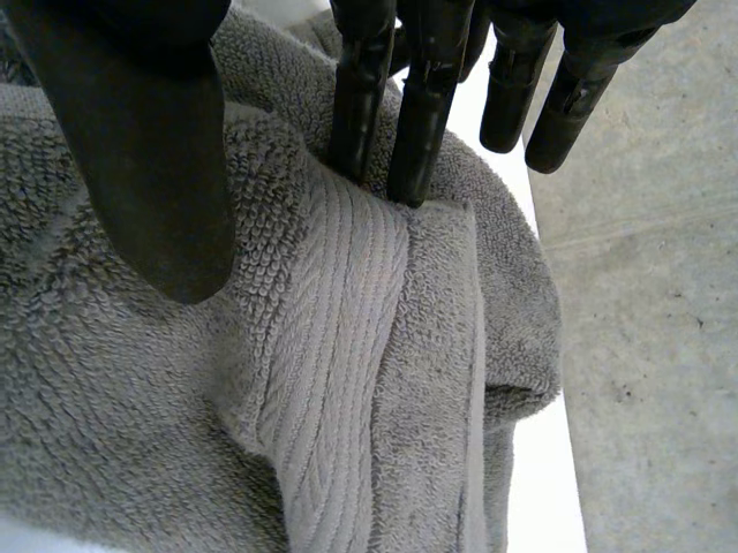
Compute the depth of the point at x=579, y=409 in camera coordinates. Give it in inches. 23.2 inches
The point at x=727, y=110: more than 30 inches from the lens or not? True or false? false
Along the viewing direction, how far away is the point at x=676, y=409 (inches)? 20.8 inches
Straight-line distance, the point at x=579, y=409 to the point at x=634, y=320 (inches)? 5.3 inches
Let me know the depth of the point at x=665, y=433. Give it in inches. 20.8 inches
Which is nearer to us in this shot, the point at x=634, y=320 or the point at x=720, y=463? the point at x=720, y=463
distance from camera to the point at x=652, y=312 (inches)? 22.2 inches
